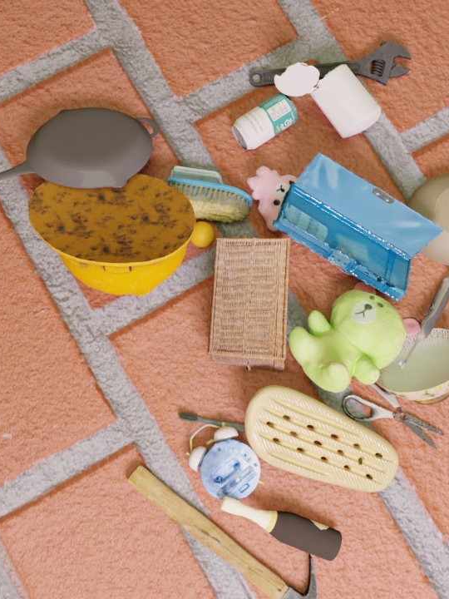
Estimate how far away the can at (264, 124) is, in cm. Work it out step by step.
Edges: (236, 140), (293, 103)
Physical size parallel to the image plane ≈ 11.0 cm
Size in the image = √((293 − 236)² + (140 − 103)²) = 68 px
Focal length ≈ 760 px
Depth = focal length × physical size ÷ size in the image = 760 × 11.0 ÷ 68 = 122.9 cm
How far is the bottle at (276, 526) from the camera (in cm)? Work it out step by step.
Edges: (221, 503), (340, 548)
Physical size parallel to the image plane ≈ 18.4 cm
Size in the image = √((340 − 221)² + (548 − 503)²) = 127 px
Depth = focal length × physical size ÷ size in the image = 760 × 18.4 ÷ 127 = 110.1 cm
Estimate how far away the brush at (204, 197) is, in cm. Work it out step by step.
Edges: (169, 184), (250, 196)
Physical size parallel to the image plane ≈ 13.1 cm
Size in the image = √((250 − 169)² + (196 − 184)²) = 82 px
Depth = focal length × physical size ÷ size in the image = 760 × 13.1 ÷ 82 = 121.4 cm
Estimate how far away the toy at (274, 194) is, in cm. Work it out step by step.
Edges: (291, 174), (269, 229)
Physical size parallel to the image plane ≈ 9.3 cm
Size in the image = √((291 − 269)² + (229 − 174)²) = 59 px
Depth = focal length × physical size ÷ size in the image = 760 × 9.3 ÷ 59 = 119.8 cm
